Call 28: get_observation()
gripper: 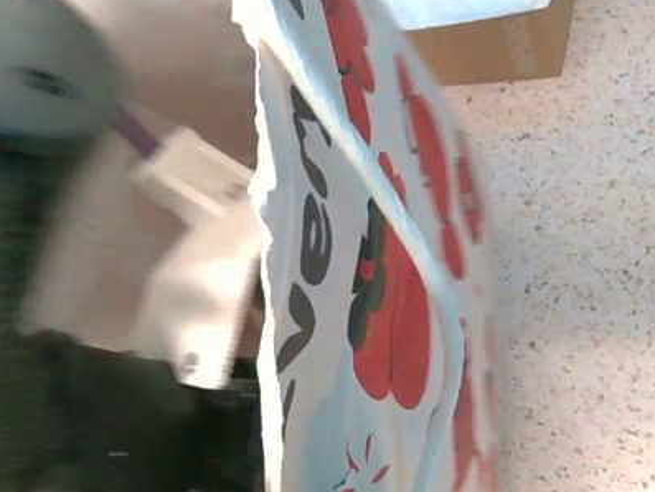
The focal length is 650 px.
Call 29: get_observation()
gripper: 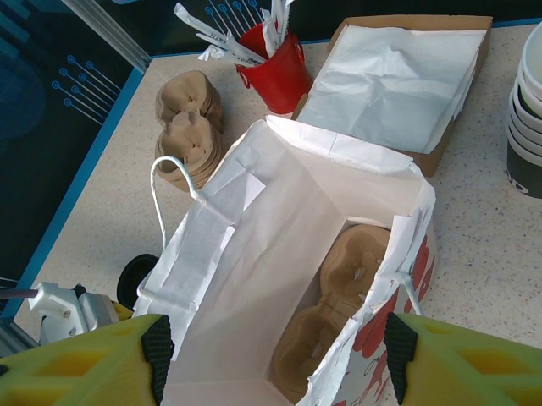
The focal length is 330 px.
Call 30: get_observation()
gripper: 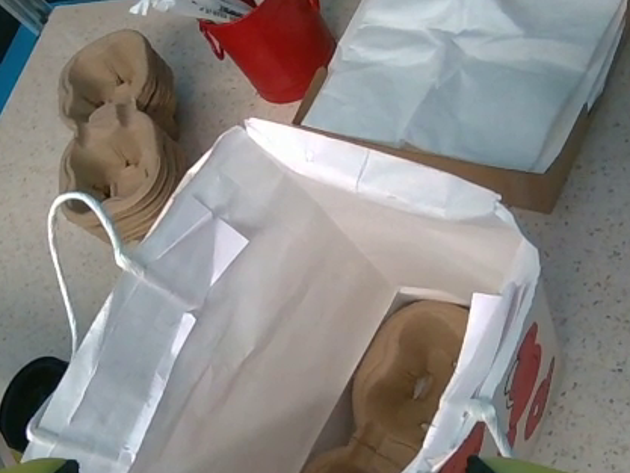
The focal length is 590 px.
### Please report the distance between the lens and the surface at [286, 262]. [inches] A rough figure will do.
12in

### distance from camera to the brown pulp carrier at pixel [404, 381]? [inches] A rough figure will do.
16in

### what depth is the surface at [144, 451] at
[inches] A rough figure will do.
10in

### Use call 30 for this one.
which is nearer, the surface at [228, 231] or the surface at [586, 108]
The surface at [228, 231]

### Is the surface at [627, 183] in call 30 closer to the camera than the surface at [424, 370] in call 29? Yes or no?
No

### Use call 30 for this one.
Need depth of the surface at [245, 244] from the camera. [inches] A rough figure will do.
11in

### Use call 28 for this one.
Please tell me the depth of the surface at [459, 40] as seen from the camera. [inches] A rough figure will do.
16in

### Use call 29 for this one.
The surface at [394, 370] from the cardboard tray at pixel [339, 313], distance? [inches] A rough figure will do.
12in

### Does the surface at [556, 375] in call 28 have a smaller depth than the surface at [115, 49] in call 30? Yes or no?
Yes

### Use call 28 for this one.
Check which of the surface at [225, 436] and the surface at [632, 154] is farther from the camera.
The surface at [632, 154]

